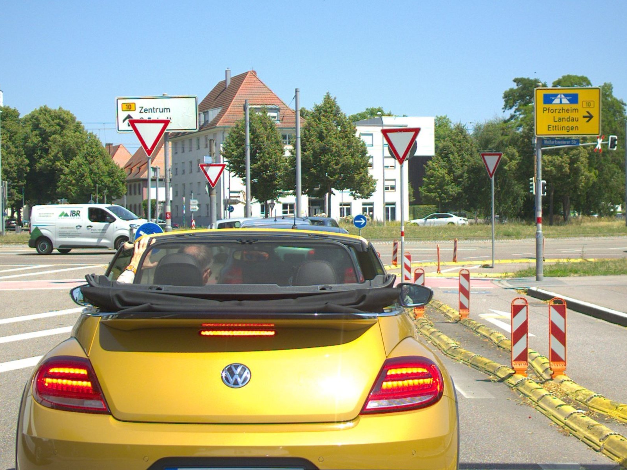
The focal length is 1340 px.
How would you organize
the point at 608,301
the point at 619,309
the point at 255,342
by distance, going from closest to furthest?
1. the point at 255,342
2. the point at 619,309
3. the point at 608,301

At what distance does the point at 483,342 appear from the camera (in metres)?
16.4

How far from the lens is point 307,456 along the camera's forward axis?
495 centimetres

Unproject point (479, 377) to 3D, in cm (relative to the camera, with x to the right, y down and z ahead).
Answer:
(149, 127, 1205)

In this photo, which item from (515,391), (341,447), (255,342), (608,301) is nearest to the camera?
(341,447)

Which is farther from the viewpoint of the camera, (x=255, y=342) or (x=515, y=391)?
(x=515, y=391)

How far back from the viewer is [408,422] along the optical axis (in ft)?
16.7

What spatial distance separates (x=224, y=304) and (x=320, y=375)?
0.54 meters

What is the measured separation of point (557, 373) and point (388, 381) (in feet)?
25.3

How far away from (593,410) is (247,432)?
6265mm

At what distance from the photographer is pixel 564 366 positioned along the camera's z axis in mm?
12245

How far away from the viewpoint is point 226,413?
4943 mm

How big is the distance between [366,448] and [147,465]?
0.79 m

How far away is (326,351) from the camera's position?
5153mm

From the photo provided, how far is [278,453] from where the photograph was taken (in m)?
4.83

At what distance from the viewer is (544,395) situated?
11.1 metres

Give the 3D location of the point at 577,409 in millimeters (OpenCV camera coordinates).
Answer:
(1984, 1306, 10093)

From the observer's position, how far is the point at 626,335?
1750 centimetres

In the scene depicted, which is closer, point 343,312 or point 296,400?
point 296,400

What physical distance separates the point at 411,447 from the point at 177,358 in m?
0.94

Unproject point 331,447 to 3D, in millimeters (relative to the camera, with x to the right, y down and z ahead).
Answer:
(64, 760, 4833)

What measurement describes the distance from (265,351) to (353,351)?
340 millimetres

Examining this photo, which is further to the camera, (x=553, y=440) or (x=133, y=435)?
(x=553, y=440)
